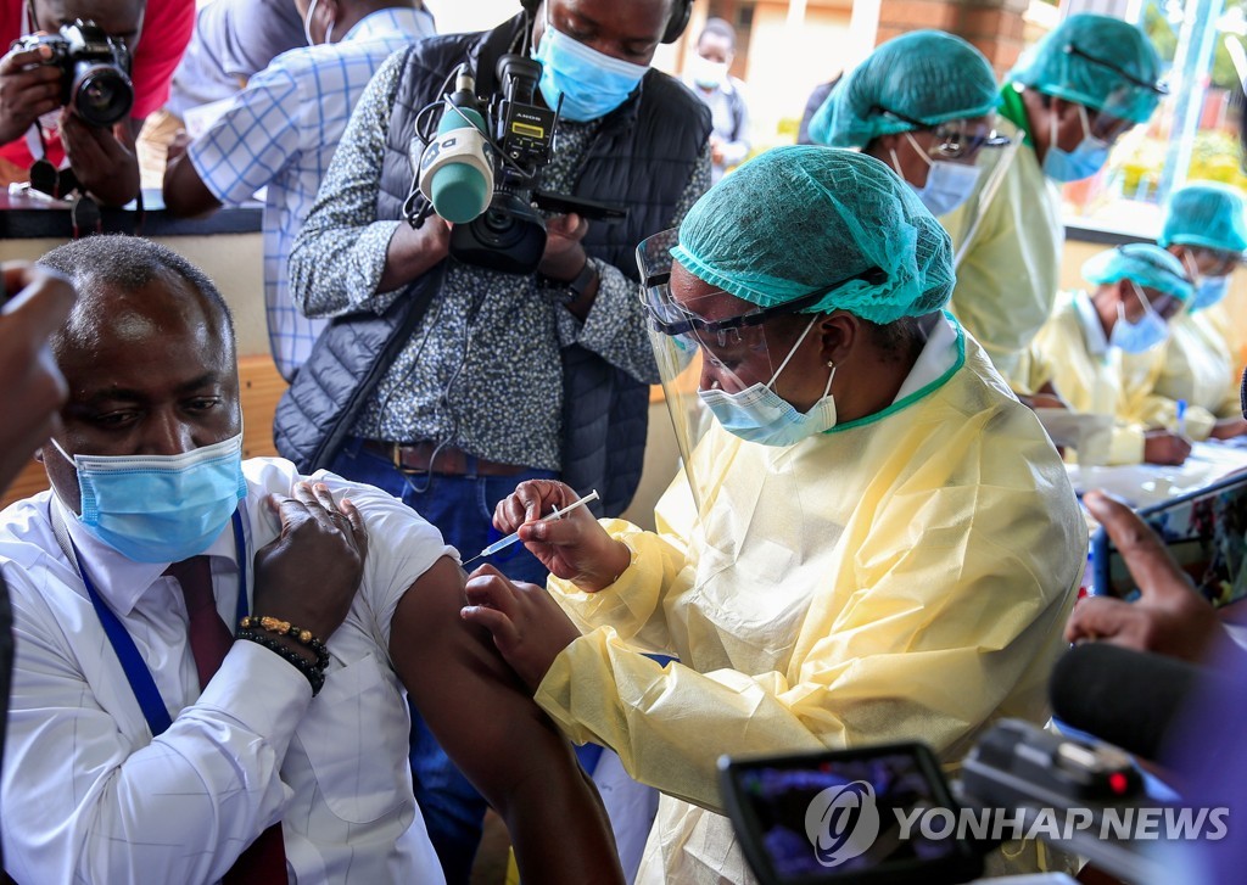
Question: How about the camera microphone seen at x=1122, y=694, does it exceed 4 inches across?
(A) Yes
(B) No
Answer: B

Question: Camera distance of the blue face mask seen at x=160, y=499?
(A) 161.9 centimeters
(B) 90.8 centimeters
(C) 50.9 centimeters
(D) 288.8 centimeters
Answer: A

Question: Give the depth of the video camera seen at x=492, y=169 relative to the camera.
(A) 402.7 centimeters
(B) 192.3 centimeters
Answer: B

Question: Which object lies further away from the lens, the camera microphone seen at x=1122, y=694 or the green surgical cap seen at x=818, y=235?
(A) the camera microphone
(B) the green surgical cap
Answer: B

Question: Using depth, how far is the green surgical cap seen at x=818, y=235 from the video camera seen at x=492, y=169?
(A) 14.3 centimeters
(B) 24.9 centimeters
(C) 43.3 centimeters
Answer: C

